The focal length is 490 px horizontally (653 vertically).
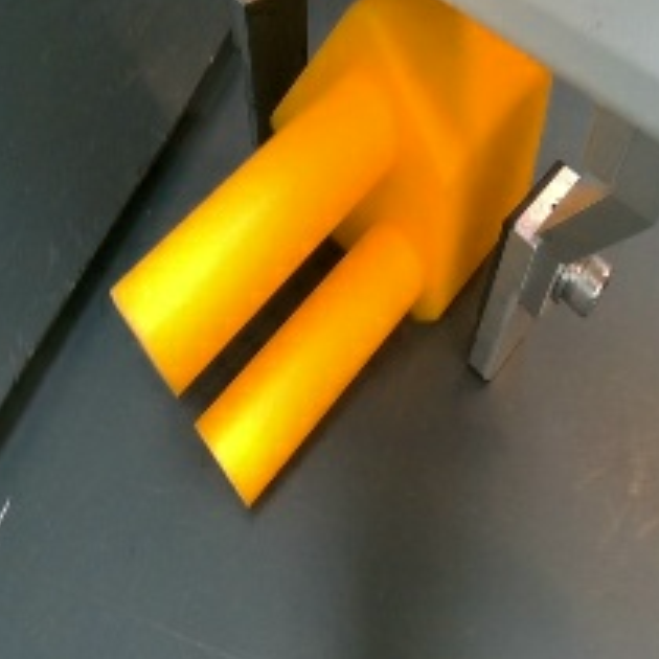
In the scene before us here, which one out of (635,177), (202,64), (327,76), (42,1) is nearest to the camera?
(635,177)

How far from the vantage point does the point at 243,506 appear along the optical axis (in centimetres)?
11.8

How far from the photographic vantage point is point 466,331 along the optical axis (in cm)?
13.7

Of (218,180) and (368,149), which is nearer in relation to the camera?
(368,149)

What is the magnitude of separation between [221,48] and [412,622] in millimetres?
174

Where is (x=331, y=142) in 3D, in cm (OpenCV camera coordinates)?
(0.0, -2.9, 10.1)

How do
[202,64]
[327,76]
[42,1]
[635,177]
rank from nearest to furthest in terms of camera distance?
[635,177], [327,76], [42,1], [202,64]

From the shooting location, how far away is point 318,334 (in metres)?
0.11

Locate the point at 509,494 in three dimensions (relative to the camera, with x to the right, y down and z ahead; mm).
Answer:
(43, 29, 115)

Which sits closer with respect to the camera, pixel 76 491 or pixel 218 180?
pixel 76 491

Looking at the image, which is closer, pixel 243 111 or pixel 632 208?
pixel 632 208

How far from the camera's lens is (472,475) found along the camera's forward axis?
0.12m

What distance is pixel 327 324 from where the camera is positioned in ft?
0.38

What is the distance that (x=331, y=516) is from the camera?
0.379ft

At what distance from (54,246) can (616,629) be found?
0.16 meters

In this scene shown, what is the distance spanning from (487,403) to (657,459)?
41mm

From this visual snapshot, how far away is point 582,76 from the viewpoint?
63 mm

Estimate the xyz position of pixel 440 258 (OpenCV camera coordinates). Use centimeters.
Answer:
(2.7, -1.3, 11.8)

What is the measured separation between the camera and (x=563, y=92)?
0.602ft

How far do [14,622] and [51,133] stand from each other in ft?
0.33

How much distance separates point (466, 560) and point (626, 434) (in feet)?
0.16

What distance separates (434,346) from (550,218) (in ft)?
0.14

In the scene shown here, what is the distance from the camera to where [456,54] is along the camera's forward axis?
0.10 m
